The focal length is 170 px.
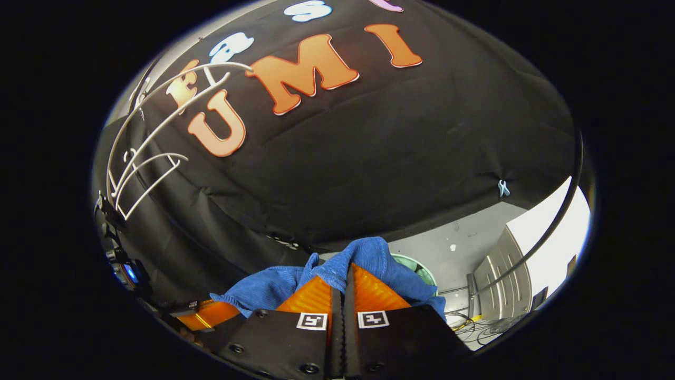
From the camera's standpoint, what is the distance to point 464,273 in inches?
27.65

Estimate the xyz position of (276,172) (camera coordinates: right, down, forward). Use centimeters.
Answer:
(-28.0, -10.9, 71.7)

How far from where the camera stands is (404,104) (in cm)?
55.3

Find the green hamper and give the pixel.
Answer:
[422, 268]

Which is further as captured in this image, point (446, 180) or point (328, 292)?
point (446, 180)

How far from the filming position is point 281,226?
3.177 ft

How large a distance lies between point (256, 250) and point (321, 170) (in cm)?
64.8

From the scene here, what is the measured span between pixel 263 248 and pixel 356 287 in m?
0.96

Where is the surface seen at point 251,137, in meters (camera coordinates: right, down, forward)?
(-0.355, -0.261, 0.585)

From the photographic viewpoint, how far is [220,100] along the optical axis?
1.464 feet

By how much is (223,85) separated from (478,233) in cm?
165.6

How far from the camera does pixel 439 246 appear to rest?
94.7 cm

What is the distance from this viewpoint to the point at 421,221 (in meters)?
1.01

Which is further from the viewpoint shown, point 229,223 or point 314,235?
point 314,235

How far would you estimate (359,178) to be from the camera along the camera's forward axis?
2.542 ft

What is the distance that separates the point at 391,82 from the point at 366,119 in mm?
212

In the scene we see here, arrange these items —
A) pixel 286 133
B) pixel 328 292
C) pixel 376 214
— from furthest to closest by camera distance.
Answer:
1. pixel 376 214
2. pixel 286 133
3. pixel 328 292

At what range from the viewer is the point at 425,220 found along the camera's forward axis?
1.01m
